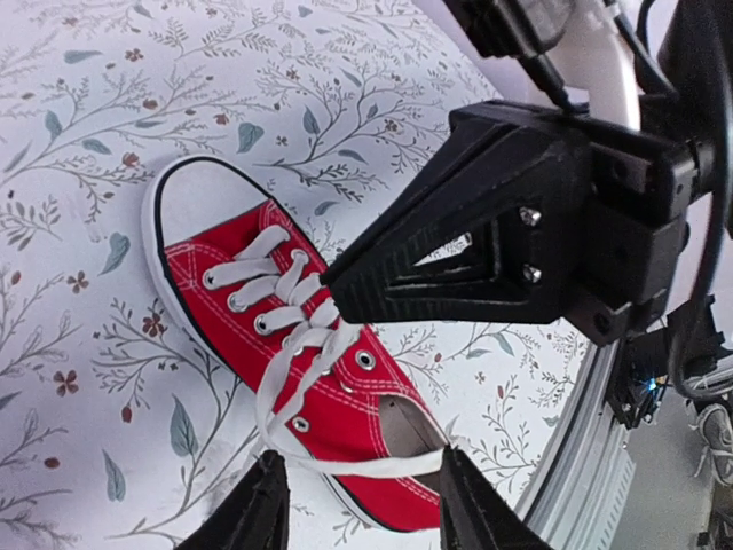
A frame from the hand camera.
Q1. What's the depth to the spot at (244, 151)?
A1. In camera coordinates, the spot at (244, 151) has a depth of 26.2 cm.

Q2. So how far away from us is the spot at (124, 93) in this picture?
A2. In this image, the depth of the spot at (124, 93) is roughly 22.7 cm.

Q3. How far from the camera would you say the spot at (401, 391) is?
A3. In this image, the depth of the spot at (401, 391) is roughly 17.5 cm.

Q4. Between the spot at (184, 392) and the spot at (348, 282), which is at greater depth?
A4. Ranking the spot at (184, 392) and the spot at (348, 282) by depth, the farther comes out as the spot at (184, 392).

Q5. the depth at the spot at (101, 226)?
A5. The z-distance from the camera to the spot at (101, 226) is 19.0 cm.

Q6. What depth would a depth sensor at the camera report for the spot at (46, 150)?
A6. The distance from the camera to the spot at (46, 150) is 18.4 cm.

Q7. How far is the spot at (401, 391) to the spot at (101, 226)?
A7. The straight-line distance between the spot at (401, 391) and the spot at (101, 226) is 18.8 cm.

